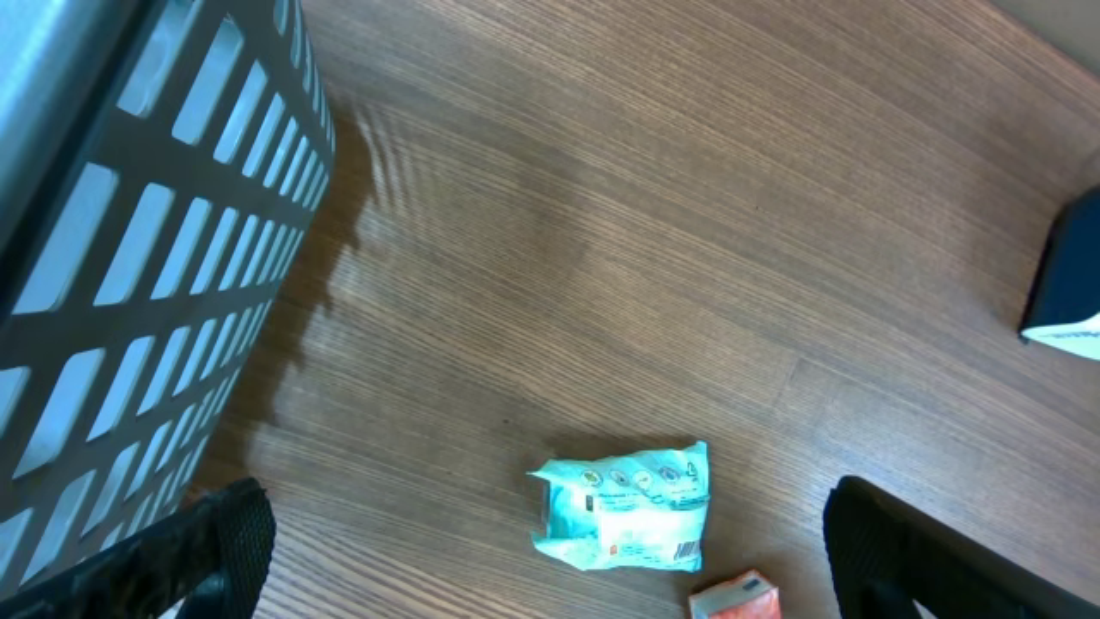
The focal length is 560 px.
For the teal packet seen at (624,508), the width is 6 cm.
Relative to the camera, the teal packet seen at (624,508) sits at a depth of 32 cm.
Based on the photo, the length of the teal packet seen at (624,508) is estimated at 10 cm.
